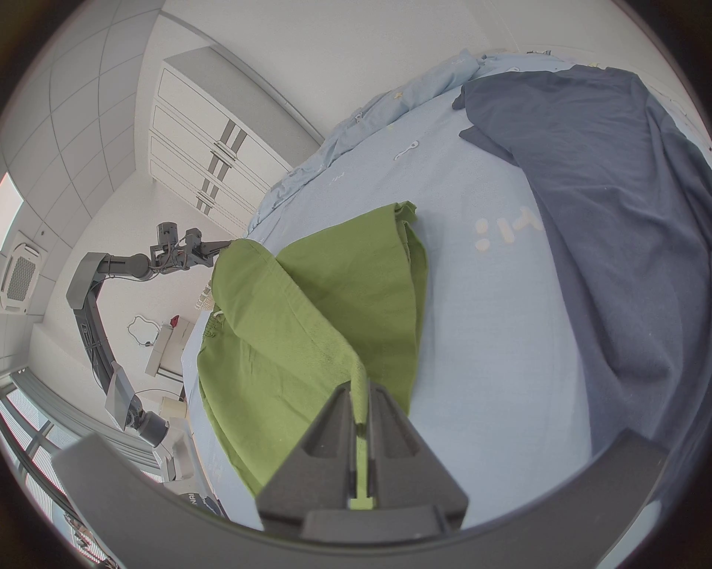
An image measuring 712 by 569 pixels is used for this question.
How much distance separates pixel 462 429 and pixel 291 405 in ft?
0.44

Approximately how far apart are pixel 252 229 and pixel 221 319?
0.98m

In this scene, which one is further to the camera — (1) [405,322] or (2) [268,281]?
(2) [268,281]

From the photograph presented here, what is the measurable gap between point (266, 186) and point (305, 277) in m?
1.71

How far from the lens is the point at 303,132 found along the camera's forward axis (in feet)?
4.54

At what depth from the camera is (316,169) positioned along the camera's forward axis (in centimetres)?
67.5

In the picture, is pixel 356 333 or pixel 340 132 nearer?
pixel 356 333

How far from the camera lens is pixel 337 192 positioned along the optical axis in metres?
0.38

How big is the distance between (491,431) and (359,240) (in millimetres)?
146

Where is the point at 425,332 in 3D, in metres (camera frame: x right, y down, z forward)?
(0.045, 0.030, 0.116)

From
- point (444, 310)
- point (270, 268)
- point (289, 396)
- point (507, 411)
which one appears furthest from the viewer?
point (270, 268)

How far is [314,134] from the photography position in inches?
56.09

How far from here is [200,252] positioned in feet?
1.31

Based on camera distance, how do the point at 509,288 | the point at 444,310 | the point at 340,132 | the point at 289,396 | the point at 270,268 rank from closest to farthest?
the point at 509,288, the point at 444,310, the point at 289,396, the point at 270,268, the point at 340,132

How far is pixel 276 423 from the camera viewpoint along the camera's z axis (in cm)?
14.1

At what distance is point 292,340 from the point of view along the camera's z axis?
13.6 cm

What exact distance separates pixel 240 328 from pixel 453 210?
0.24 meters

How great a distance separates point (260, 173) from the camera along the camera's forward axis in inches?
53.04

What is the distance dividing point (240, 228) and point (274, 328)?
243.9 centimetres

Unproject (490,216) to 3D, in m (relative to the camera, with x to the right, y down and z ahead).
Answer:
(0.104, -0.053, 0.125)

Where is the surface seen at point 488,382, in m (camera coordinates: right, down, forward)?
(0.067, 0.049, 0.079)

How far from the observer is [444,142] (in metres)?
0.22

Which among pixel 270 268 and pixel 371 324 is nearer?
pixel 371 324
